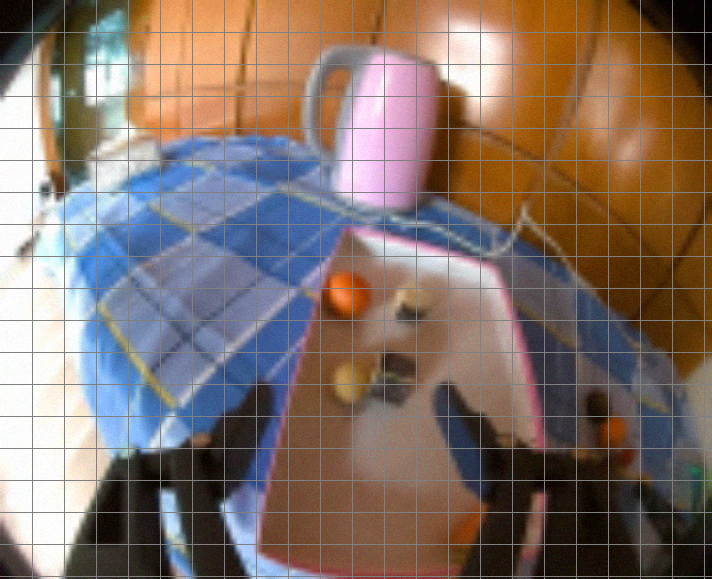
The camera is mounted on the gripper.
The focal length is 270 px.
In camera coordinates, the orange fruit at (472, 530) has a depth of 11.7 centimeters.
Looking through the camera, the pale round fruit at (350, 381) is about 17.6 centimeters away.
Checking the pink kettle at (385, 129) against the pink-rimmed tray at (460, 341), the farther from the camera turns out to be the pink kettle.
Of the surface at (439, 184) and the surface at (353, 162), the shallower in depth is the surface at (353, 162).
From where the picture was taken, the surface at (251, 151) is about 52.4 centimeters away.
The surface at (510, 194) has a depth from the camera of 42.2 centimeters.
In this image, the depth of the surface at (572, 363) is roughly 26.4 centimeters.
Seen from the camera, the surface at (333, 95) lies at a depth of 45.8 centimeters.
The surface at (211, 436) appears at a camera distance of 7.0 centimeters.
